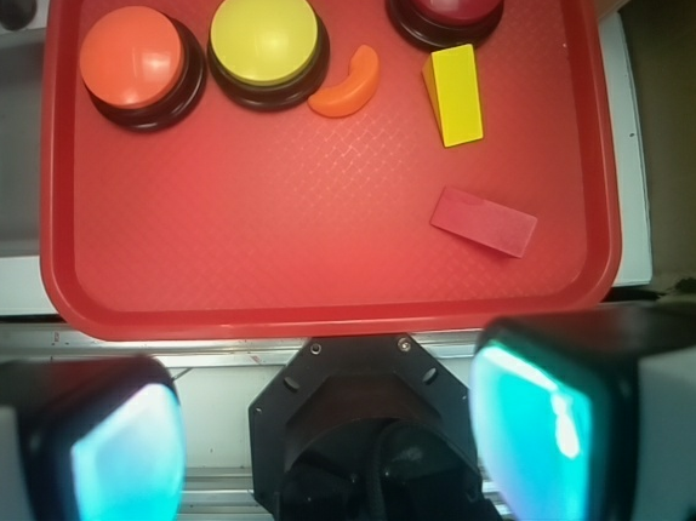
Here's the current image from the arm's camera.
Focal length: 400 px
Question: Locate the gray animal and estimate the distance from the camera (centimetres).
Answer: no gray animal visible

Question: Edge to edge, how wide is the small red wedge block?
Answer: 3 cm

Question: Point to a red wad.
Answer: no red wad in view

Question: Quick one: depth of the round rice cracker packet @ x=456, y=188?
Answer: round rice cracker packet not visible

